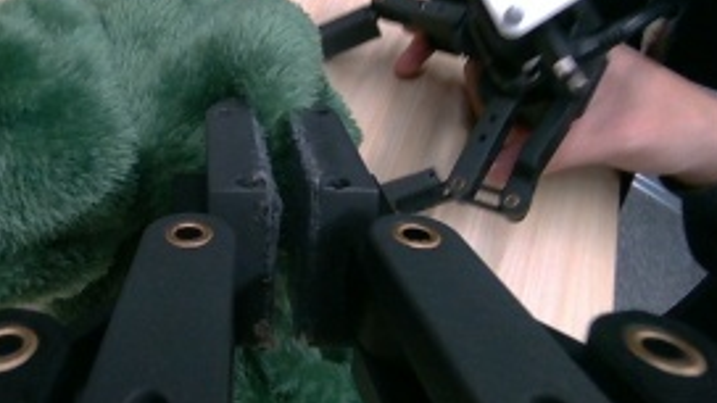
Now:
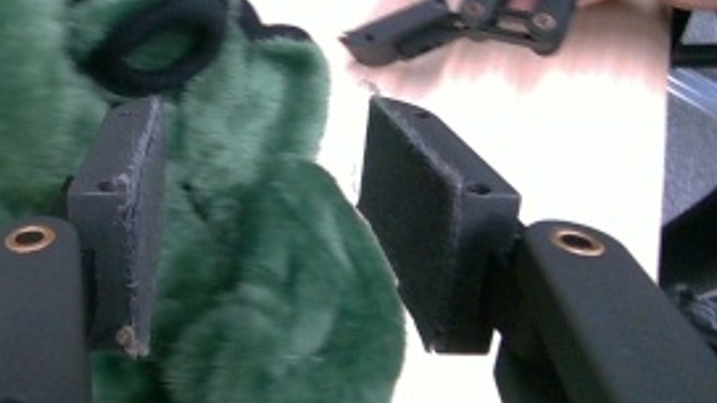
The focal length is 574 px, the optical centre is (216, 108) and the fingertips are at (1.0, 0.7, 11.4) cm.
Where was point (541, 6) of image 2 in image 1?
[510, 187]
